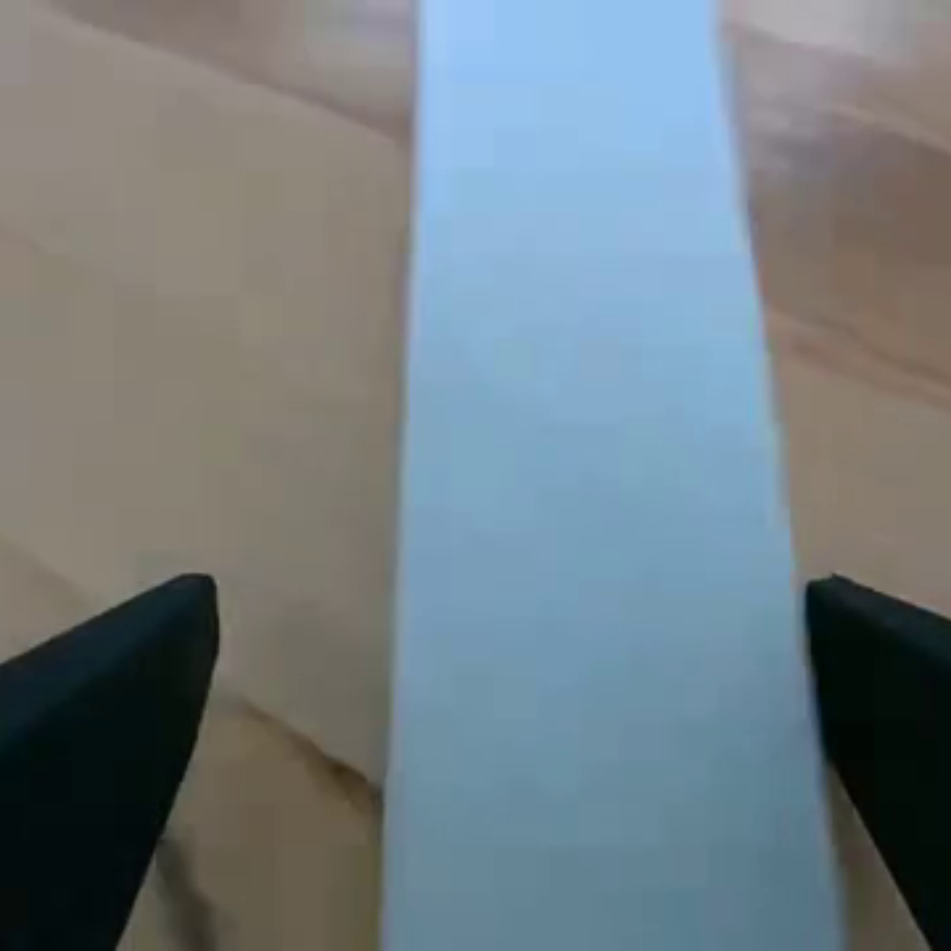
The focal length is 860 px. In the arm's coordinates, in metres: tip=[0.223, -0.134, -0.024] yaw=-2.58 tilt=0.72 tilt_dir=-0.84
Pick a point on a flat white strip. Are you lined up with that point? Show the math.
Flat white strip: pixel (571, 476)
Where the gripper would land, going straight down: (535, 621)
Error right in the image ≈ 0.005 m
Error up in the image ≈ 0.016 m
Image right, in the arm's axes = (cos(yaw), sin(yaw)) = (cos(-2.58), sin(-2.58)) = (-0.846, -0.533)
Image up, in the arm's axes = (-sin(yaw), cos(yaw)) = (0.533, -0.846)
Move = error right * image right + error up * image up = 0.005 * (-0.846, -0.533) + 0.016 * (0.533, -0.846) = (0.004, -0.016) m
Goal = tip + move = (0.223, -0.134) + (0.004, -0.016) = (0.227, -0.150) m
Distance to move = sqrt(0.004^2 + (-0.016)^2) = 0.016 m
Lined up (within 0.02 m)? 0.016 < 0.02, so yes
